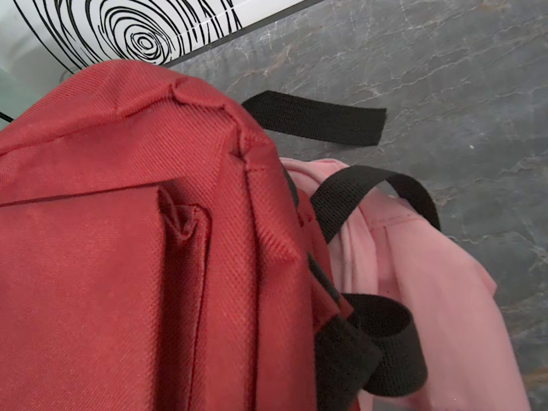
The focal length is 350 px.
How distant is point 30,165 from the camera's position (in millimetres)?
170

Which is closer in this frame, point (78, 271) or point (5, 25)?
point (78, 271)

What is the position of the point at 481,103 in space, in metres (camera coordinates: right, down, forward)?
(0.127, -0.058, 0.223)

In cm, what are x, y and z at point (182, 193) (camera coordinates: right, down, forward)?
(-3.0, -0.3, 10.8)

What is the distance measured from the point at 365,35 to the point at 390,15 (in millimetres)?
22

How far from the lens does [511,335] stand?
6.75 inches

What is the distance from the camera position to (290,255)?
8.8 cm

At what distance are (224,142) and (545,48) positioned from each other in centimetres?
21.7

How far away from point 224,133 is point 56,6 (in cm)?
49.7

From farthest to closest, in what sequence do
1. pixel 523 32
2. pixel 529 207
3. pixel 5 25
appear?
1. pixel 5 25
2. pixel 523 32
3. pixel 529 207

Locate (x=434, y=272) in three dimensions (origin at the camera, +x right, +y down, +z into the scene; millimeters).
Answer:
(72, 29, 160)

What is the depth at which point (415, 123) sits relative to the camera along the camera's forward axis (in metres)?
0.24

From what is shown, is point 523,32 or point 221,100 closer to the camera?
point 221,100

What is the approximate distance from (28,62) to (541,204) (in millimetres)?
691

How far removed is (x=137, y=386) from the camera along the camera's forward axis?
0.10 m

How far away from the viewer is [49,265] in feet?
0.44

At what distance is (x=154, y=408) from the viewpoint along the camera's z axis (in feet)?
0.29

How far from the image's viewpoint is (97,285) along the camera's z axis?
0.11 m

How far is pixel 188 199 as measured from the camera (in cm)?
10.7

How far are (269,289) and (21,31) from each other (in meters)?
0.62

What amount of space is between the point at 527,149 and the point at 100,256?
0.22 meters

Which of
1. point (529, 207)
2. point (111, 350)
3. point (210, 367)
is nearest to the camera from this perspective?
point (210, 367)

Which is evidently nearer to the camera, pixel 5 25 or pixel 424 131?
pixel 424 131
